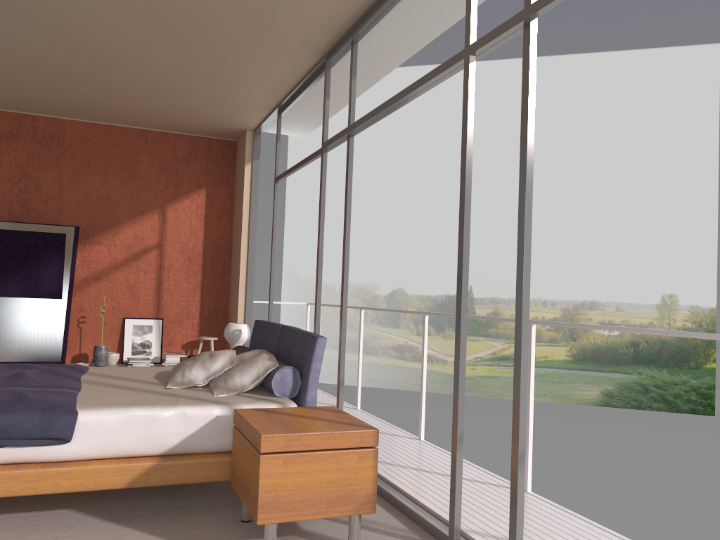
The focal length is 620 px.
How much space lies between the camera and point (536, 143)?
23.0m

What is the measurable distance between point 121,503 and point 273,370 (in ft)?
3.57

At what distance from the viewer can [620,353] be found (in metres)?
21.8

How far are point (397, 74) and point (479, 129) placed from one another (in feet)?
13.4

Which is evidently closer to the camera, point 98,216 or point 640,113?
point 98,216

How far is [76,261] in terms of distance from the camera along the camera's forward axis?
7.37 metres

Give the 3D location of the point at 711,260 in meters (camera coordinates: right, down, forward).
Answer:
(11.89, -0.32, 21.11)

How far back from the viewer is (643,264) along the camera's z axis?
2173cm

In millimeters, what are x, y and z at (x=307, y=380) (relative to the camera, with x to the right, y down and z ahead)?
(-306, 647, 3643)

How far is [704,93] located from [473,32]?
2215cm

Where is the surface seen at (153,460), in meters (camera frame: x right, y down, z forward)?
(-1.05, 0.97, 3.18)

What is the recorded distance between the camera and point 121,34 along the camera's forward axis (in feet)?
16.0

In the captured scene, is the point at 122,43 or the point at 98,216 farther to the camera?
the point at 98,216

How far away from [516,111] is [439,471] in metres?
21.3

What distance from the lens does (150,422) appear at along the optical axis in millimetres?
3213

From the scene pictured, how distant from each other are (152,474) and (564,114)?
22.4m

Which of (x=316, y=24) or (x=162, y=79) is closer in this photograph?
(x=316, y=24)

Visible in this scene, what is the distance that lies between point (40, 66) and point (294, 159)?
20458mm

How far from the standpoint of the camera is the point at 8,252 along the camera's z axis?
22.1 ft

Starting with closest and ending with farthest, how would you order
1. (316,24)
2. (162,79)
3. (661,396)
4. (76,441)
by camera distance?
(76,441)
(316,24)
(162,79)
(661,396)

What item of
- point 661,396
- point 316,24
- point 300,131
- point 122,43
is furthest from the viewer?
point 661,396

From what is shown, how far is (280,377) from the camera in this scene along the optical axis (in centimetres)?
368

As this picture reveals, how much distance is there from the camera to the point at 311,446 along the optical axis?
2.79 meters
